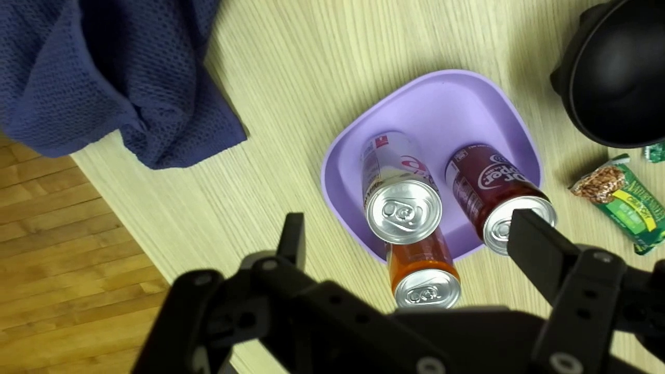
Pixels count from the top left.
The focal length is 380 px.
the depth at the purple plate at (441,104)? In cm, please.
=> 33.9
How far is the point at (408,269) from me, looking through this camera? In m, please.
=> 0.297
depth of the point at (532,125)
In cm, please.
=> 35.3
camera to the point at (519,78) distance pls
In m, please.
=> 0.333
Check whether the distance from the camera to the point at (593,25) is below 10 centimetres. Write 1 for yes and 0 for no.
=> 0
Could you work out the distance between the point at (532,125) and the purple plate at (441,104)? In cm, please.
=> 9.0
